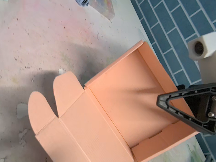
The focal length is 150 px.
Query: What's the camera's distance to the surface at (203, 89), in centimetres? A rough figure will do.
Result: Looks like 26 centimetres.
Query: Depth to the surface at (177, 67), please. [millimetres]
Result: Around 766 millimetres.
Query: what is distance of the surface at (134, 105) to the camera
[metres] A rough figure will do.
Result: Maybe 0.30 metres.
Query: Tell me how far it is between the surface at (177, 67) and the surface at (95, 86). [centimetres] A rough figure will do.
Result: My estimate is 57 centimetres.
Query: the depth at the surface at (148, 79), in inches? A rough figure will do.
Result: I'd say 12 inches.
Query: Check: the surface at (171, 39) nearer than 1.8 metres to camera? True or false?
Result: true
